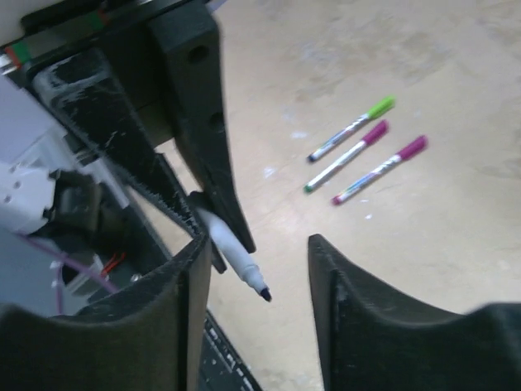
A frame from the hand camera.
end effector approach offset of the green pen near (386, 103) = 325 millimeters
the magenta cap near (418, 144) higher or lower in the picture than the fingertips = higher
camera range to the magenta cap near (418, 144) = 447 millimeters
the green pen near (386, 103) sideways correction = 169 millimeters to the right
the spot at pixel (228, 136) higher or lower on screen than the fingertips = higher
